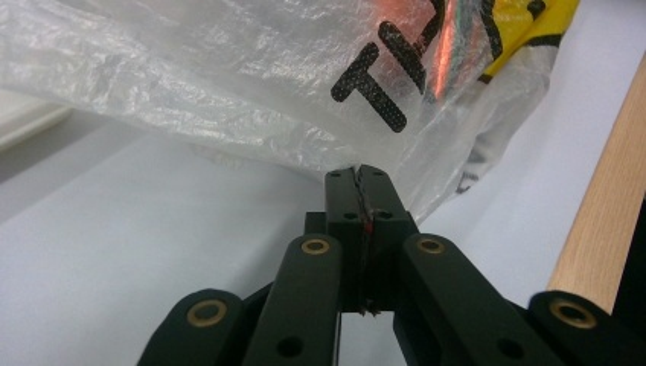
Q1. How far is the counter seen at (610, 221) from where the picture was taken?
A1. Its depth is about 0.154 m.

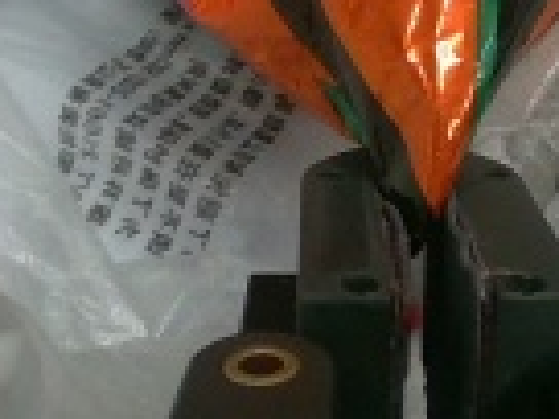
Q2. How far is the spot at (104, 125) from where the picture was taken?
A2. Its depth is about 0.139 m.

